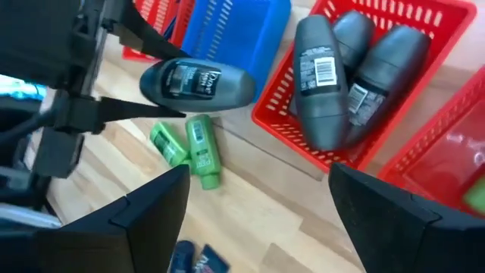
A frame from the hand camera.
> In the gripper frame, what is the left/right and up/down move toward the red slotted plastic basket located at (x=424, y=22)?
You'd move 13.8 cm to the right and 7.2 cm up.
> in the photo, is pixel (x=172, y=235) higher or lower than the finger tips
Pixel (x=172, y=235) is lower in the photo.
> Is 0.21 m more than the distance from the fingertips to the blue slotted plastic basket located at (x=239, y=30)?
no
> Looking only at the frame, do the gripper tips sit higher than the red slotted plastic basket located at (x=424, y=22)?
No.
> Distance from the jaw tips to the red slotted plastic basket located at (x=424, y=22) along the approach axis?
Estimated 12.1 cm.
